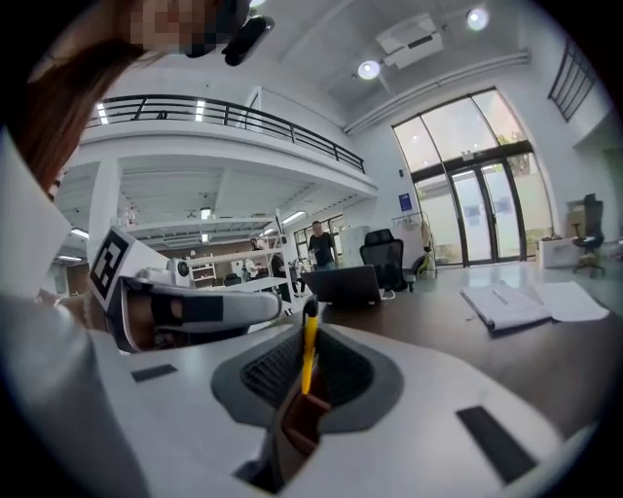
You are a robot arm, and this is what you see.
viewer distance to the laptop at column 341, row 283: 0.54 m
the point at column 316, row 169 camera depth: 2.27 m
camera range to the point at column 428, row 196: 3.00 m
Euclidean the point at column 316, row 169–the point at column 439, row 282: 3.12 m
